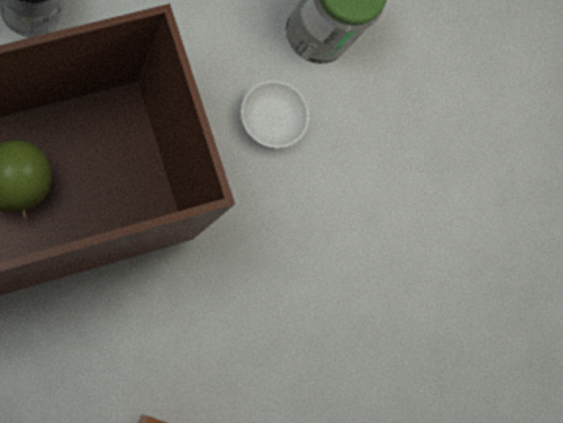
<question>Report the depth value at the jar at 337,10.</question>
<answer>roughly 1047 millimetres</answer>
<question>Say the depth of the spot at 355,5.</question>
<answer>roughly 1053 millimetres</answer>
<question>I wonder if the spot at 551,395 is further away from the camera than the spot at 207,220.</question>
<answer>yes</answer>
